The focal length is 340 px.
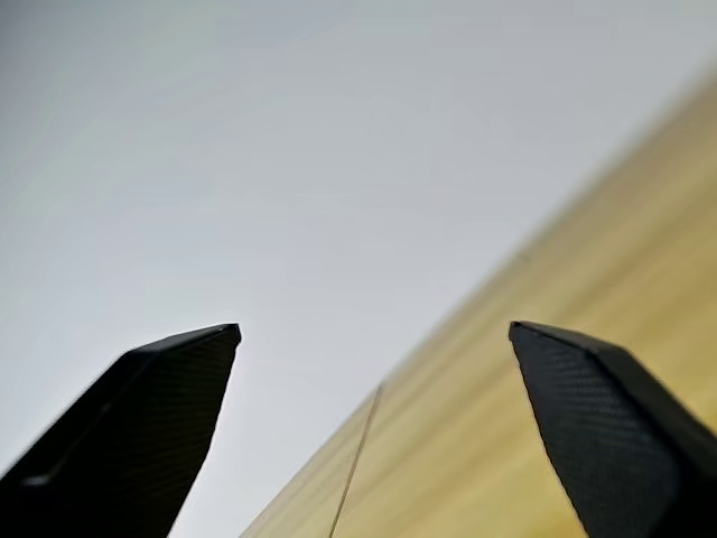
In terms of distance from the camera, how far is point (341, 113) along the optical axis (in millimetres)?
552

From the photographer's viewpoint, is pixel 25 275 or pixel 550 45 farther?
pixel 25 275

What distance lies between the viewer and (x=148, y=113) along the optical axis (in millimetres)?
634

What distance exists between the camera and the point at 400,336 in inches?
24.67

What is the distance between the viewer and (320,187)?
0.582 m

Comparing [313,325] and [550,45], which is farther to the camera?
[313,325]

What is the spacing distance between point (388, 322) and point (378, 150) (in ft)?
0.967

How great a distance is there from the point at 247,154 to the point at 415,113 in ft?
0.971

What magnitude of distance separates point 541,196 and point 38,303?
1034 millimetres

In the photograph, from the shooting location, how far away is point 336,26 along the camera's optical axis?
1.741ft

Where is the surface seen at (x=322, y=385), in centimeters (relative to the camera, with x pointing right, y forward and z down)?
(-8.5, 68.1, 19.2)

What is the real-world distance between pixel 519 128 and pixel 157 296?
0.724m

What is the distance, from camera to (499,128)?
0.508 metres

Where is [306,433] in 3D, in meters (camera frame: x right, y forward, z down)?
(-0.123, 0.717, 0.303)

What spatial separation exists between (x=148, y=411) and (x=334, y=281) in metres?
0.553

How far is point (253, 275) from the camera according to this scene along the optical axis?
64.5 centimetres

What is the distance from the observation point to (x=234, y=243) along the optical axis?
2.094ft

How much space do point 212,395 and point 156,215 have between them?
0.709 metres

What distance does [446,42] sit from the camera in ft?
1.636

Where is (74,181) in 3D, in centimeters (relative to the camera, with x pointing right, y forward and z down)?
(-58.9, 68.6, -22.1)
